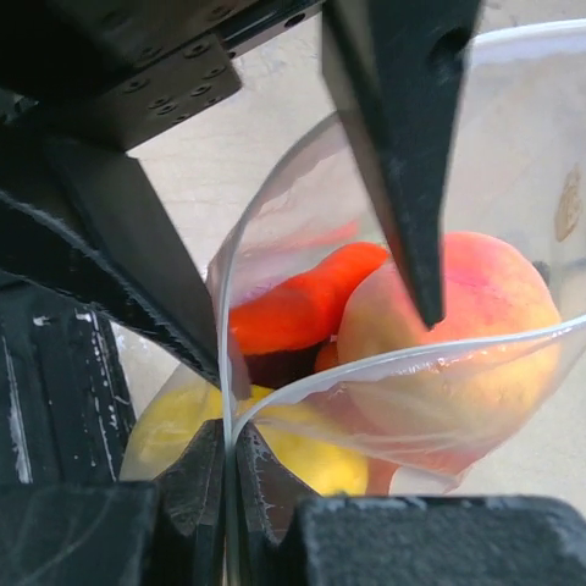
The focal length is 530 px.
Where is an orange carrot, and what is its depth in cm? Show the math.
Pixel: (285, 320)
Edges: (299, 275), (332, 333)
Apparent span = sqrt((332 - 299)^2 + (333 - 275)^2) = 67 px
True span ≈ 2.4 cm
Depth = focal length * true span / apparent span = 530 * 2.4 / 67 = 19.0 cm
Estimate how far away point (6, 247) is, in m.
0.094
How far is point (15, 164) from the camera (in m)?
0.088
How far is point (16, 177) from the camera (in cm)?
8.7
